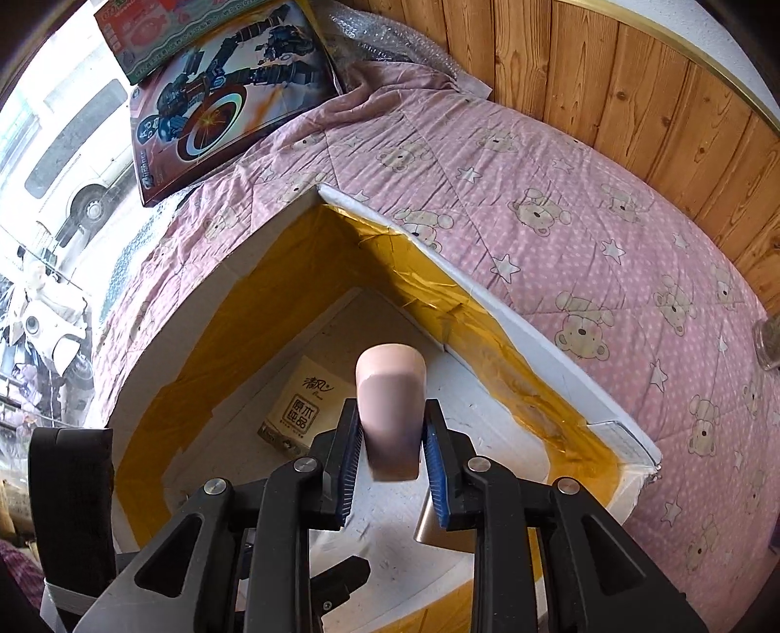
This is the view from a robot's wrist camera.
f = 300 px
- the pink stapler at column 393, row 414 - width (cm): 2
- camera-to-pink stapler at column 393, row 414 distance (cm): 10
